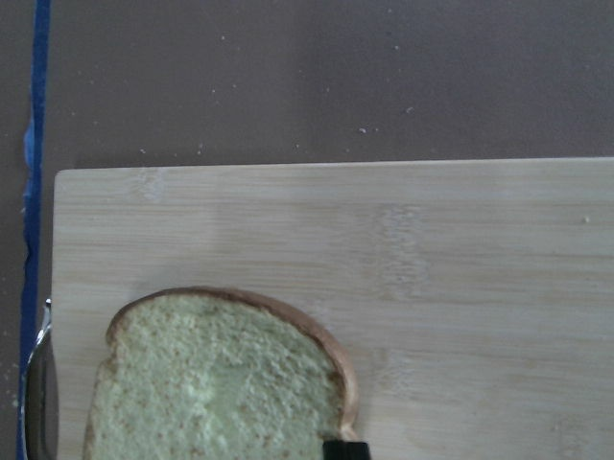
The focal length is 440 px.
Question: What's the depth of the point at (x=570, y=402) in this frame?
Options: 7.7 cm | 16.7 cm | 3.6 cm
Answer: 16.7 cm

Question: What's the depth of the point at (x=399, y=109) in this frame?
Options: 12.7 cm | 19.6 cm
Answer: 19.6 cm

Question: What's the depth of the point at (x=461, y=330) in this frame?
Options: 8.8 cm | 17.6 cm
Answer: 17.6 cm

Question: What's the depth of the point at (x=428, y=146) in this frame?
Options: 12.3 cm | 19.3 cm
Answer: 19.3 cm

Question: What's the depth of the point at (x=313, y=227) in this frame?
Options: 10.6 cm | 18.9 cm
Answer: 18.9 cm

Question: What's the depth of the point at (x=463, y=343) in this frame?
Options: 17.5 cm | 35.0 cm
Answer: 17.5 cm

